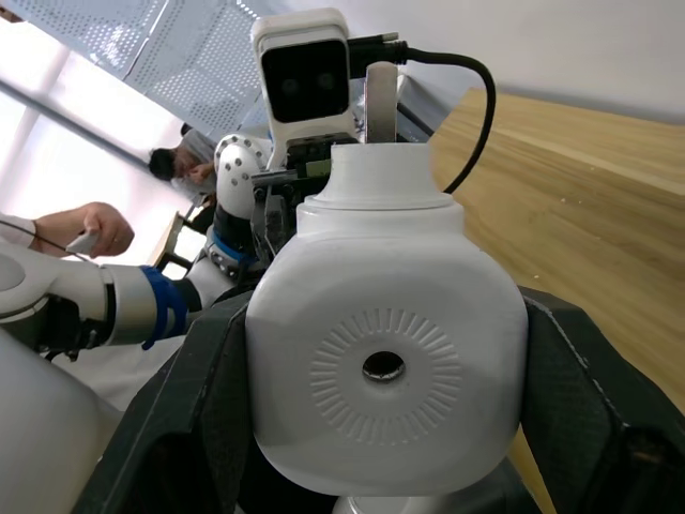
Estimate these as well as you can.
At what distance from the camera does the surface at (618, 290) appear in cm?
~33.2 cm
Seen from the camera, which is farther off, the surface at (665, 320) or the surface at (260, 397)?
the surface at (665, 320)
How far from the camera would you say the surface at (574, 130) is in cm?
~45.1 cm
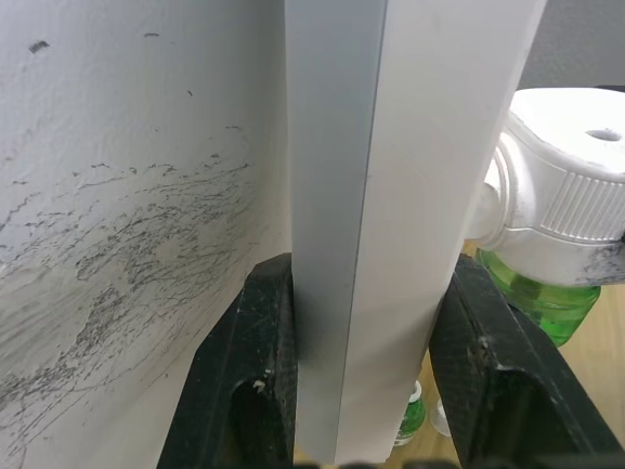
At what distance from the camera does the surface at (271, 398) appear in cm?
~6.2 cm
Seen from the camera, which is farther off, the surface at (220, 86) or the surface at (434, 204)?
the surface at (220, 86)
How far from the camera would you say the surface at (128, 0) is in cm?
~7.5 cm
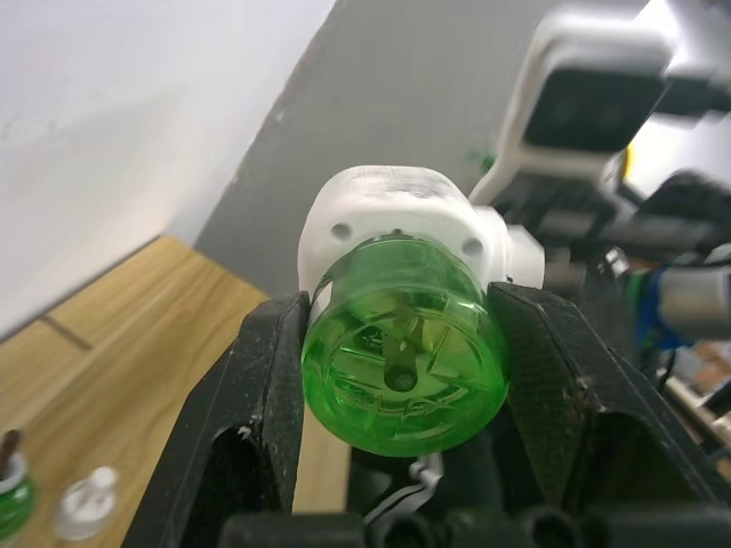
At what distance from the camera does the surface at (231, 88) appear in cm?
~45.0 cm
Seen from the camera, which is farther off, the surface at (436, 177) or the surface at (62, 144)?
the surface at (62, 144)
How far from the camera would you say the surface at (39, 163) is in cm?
~24.4 cm
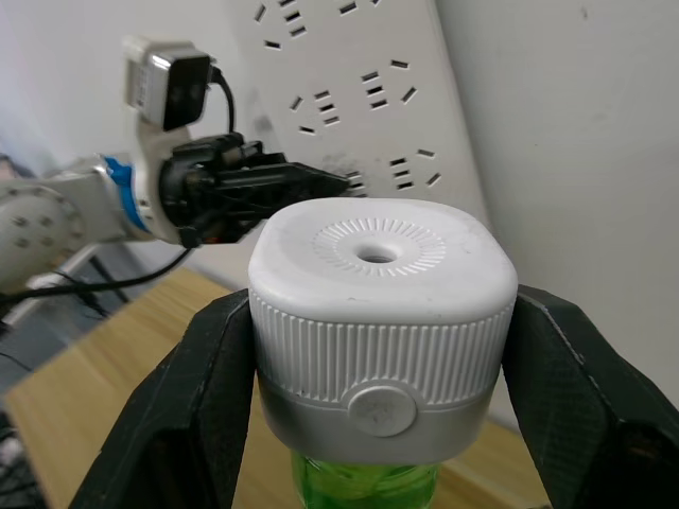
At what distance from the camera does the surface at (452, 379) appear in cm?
~7.5 cm
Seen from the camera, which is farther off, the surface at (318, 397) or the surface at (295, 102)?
the surface at (295, 102)
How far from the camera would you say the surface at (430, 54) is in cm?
~17.4 cm
